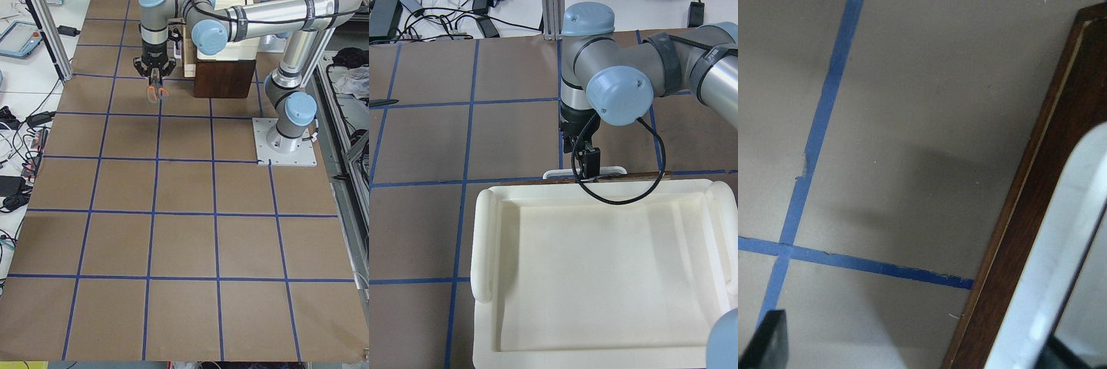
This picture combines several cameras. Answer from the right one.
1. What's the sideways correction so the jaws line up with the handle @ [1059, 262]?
Right by 9.2 cm.
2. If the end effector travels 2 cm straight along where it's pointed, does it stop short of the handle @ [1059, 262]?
Yes.
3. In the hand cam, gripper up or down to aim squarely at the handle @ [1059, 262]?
Up.
